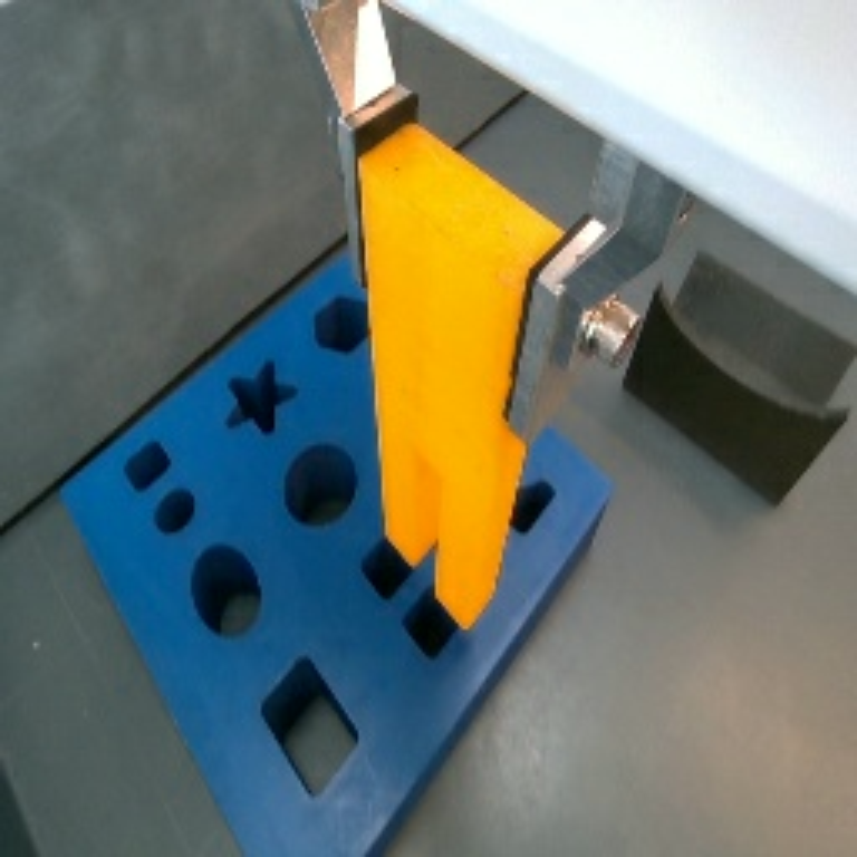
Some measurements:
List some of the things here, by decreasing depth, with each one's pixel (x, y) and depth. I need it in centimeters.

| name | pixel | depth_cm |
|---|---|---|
| black curved block | [748, 379] | 38.5 |
| blue shape sorting board | [313, 677] | 27.5 |

